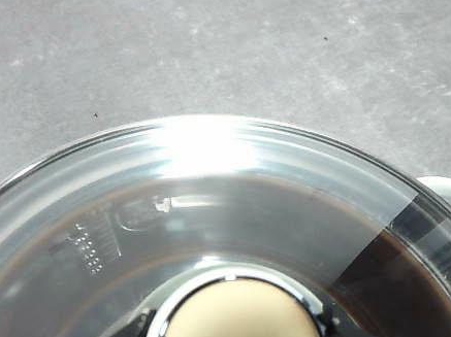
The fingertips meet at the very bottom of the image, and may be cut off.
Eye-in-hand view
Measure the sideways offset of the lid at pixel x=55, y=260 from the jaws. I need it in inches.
Approximately 2.7in left.
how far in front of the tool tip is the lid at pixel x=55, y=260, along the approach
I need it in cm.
4.8cm ahead.
